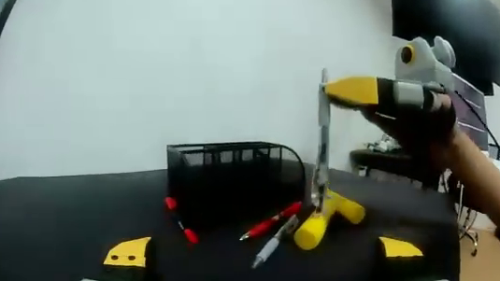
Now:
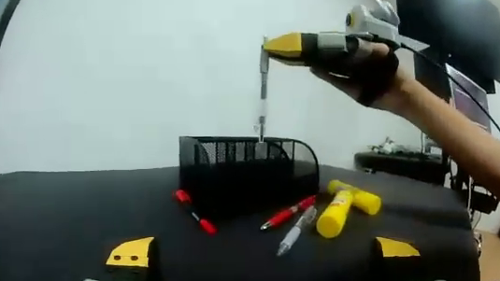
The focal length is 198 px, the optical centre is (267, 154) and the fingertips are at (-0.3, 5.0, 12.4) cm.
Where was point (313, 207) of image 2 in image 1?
[295, 216]
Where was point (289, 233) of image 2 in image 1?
[266, 245]
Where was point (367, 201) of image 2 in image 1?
[351, 210]
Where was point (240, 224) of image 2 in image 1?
[223, 233]
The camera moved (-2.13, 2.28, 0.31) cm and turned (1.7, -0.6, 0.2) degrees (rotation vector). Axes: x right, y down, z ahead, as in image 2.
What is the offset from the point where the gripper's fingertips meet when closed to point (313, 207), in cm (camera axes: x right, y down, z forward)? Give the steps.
In image 1: (295, 216)
Lens distortion: small
With the camera's turn undone = (295, 216) rotated by (-1.7, 0.6, -0.2) degrees = (298, 223)
Shift in y = 223 - 207 = 16 px
Pixels from centre = 223 - 154 = 69 px
Depth = (focal length * move down - pixels from centre * move ahead) / shift = (198 * 2.28 - 69 * 0.31) / 16 = (451.44 - 21.39) / 16 = 430.05 / 16 = 26.9 cm
Right of the camera ≈ 6.5 cm
Down from the camera ≈ 7.6 cm
Offset = (right, down, depth) - fingertips = (6.5, 7.6, 26.9) - (-0.3, 5.0, 12.4) = (6.8, 2.6, 14.5) cm
Would closing now pinch that exact spot? no
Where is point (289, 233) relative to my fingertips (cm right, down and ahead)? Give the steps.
In image 1: (266, 245)
Lens distortion: too large to triangulate
Depth ≈ 19.5 cm
Right of the camera ≈ 2.3 cm
Down from the camera ≈ 8.3 cm
Offset = (right, down, depth) - fingertips = (2.3, 8.3, 19.5) - (-0.3, 5.0, 12.4) = (2.6, 3.3, 7.1) cm
Would closing now pinch that exact spot? no
